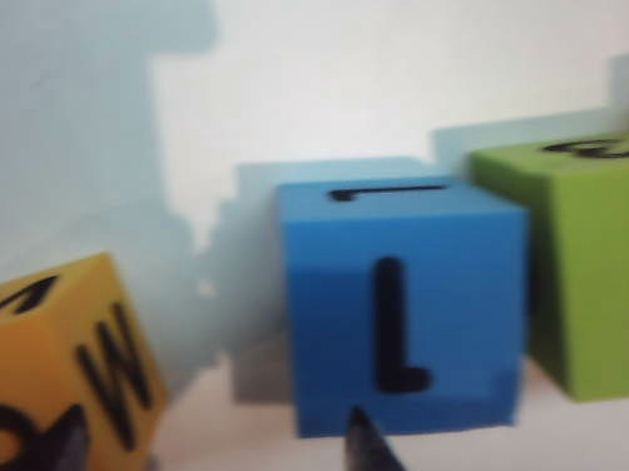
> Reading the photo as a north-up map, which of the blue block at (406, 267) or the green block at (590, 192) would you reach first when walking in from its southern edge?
The blue block
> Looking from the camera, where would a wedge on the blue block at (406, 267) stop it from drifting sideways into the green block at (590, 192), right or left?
Right
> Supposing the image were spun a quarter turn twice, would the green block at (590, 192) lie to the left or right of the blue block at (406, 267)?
Left
